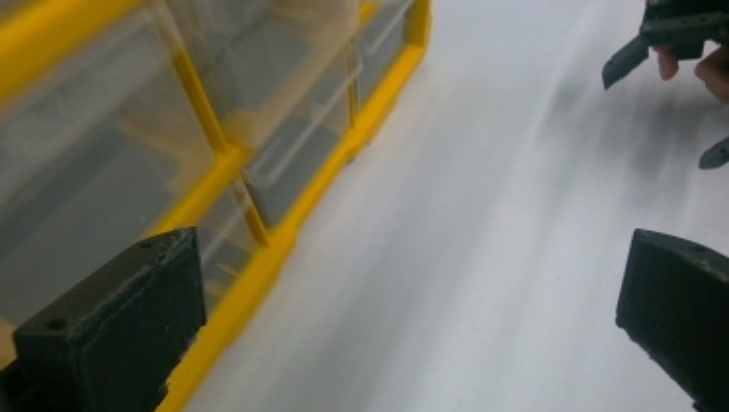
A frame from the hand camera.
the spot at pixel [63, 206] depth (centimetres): 14.7
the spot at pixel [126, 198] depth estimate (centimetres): 16.8
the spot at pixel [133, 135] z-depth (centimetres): 16.0
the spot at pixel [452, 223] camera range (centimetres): 33.0
